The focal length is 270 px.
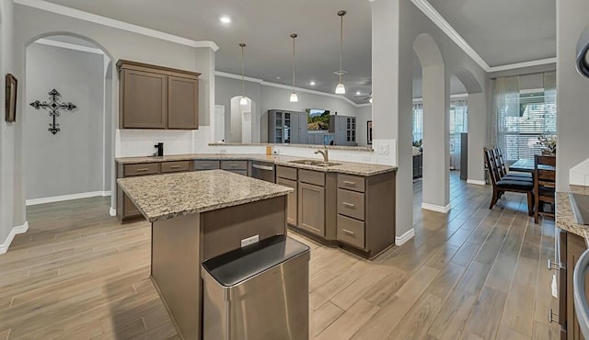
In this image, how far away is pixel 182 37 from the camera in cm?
450

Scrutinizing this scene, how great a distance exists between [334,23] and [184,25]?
7.33 ft

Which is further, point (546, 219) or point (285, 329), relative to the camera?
point (546, 219)

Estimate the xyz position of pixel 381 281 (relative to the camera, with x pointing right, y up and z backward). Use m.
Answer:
(0.73, -0.94, -2.27)

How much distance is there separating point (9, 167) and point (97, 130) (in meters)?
2.50

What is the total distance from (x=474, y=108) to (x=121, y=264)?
762 cm

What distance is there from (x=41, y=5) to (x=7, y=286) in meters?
3.36

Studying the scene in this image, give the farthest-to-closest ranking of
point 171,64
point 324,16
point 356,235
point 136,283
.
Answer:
1. point 171,64
2. point 324,16
3. point 356,235
4. point 136,283

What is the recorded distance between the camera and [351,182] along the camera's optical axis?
2.70 meters

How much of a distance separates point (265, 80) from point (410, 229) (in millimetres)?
6126

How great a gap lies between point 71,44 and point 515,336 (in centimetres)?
697

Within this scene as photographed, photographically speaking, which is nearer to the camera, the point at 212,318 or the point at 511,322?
the point at 212,318

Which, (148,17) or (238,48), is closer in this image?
(148,17)

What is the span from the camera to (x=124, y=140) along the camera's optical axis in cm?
412

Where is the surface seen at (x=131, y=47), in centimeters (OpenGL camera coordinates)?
(-246, 185, -410)

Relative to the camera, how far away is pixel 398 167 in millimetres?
2994

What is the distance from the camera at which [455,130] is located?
9398mm

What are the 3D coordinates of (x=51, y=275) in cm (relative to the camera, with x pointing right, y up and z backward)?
(-209, -91, -235)

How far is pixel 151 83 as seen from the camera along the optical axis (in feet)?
13.2

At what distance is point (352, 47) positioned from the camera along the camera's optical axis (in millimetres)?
5051

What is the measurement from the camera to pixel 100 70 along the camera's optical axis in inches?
205

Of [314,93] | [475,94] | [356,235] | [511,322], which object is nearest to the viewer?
[511,322]

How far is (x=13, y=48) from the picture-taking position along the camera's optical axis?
314 cm
